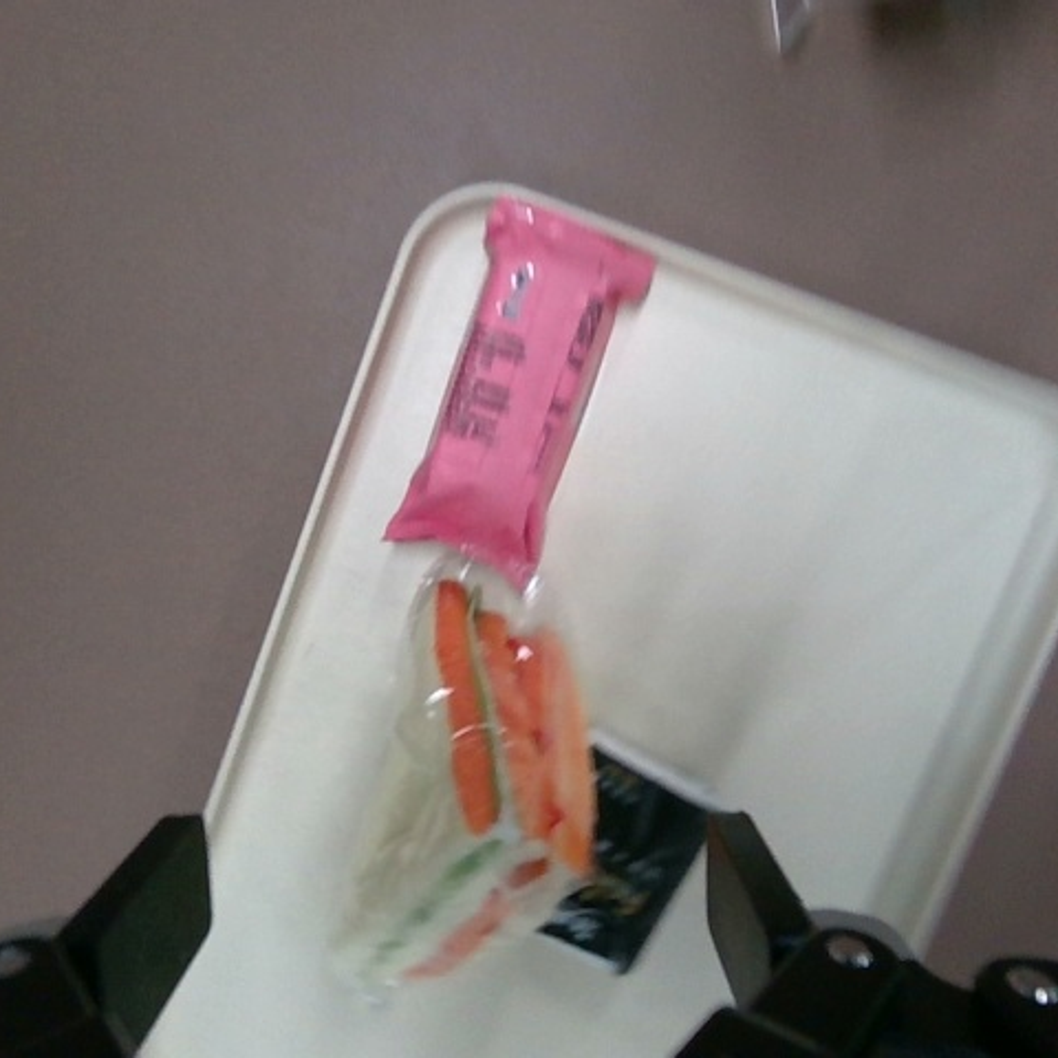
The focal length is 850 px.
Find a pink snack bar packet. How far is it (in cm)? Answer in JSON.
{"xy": [481, 486], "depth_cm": 27.0}
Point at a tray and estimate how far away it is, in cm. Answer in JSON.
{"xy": [825, 523], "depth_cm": 30.9}
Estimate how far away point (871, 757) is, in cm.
31.7
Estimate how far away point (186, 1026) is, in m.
0.328
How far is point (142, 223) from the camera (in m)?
0.302
